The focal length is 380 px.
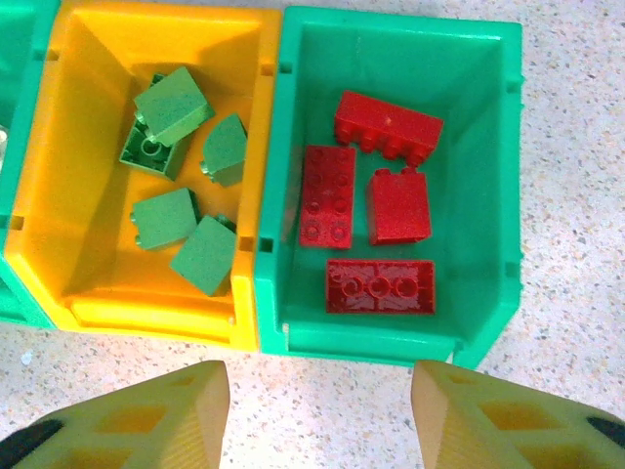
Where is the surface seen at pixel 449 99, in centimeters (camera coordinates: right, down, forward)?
(8.3, -8.5, 23.3)

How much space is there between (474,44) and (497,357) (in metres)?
0.184

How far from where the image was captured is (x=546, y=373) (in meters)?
0.239

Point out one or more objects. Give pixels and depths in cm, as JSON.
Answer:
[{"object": "orange bin", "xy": [89, 293], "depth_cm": 22.4}]

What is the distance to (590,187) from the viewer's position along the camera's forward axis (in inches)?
10.02

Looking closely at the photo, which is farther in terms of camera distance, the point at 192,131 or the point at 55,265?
the point at 192,131

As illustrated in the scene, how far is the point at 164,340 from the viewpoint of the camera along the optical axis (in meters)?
0.252

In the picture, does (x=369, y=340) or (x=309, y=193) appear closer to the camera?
(x=369, y=340)

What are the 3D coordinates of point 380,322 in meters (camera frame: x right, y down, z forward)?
(0.037, 0.047, 0.212)

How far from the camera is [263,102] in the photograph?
0.189m

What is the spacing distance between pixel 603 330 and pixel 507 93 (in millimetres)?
168

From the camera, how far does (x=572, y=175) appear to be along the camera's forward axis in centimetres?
25.6

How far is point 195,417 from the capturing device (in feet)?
0.229

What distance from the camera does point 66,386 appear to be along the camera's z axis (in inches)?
9.86

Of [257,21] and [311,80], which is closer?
[257,21]

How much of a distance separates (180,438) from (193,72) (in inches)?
9.13

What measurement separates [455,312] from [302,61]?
0.533 ft

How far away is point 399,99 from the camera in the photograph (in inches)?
9.46
